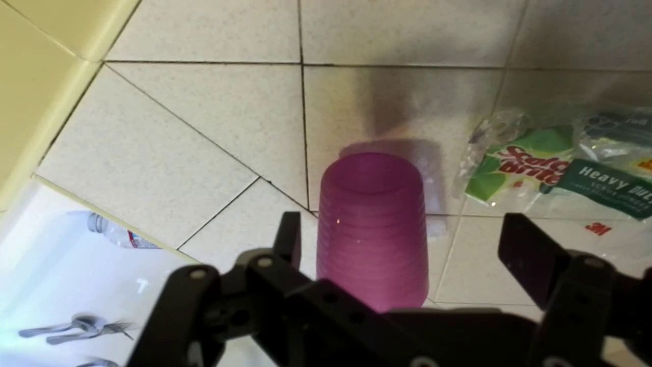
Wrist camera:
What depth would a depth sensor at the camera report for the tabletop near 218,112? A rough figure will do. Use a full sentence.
Looking through the camera, the tabletop near 218,112 is about 0.22 m away.
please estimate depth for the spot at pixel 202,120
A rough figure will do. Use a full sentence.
The spot at pixel 202,120 is at a depth of 0.22 m.
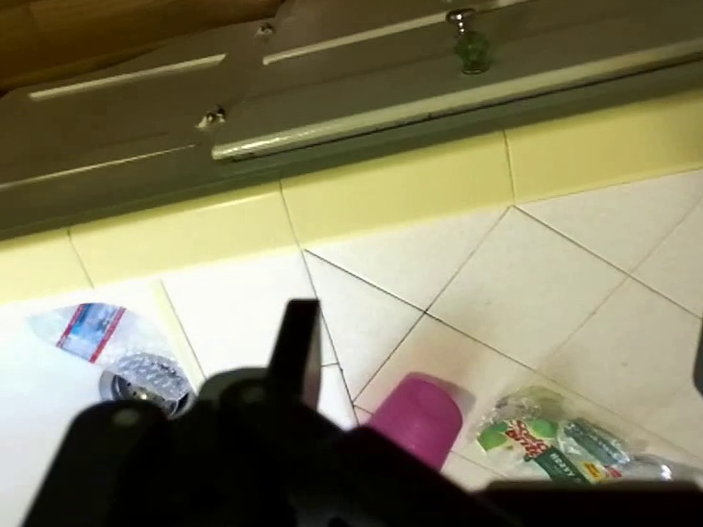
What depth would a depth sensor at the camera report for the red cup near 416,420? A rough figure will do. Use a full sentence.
Looking through the camera, the red cup near 416,420 is about 0.53 m away.
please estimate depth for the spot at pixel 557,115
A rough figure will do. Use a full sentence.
The spot at pixel 557,115 is at a depth of 0.46 m.
